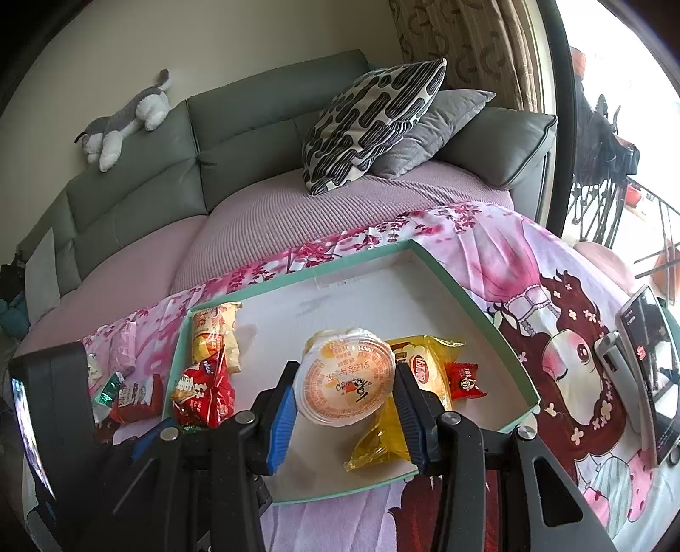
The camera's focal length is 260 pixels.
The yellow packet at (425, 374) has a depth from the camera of 14.4 centimetres.
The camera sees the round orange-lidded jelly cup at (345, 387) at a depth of 10.7 centimetres.
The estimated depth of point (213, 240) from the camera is 50.5 centimetres.
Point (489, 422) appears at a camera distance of 15.1 centimetres.
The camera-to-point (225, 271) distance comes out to 41.0 centimetres.
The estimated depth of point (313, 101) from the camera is 78.9 centimetres.
